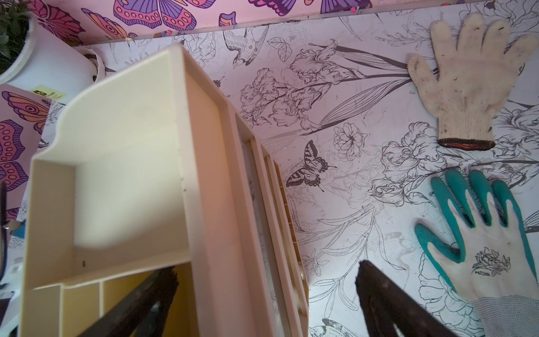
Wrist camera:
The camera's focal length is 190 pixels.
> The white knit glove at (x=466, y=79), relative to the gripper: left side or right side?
right
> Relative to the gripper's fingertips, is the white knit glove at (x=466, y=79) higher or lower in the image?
higher
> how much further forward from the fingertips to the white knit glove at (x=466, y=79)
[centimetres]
~26.9 centimetres
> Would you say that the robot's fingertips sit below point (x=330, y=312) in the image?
no
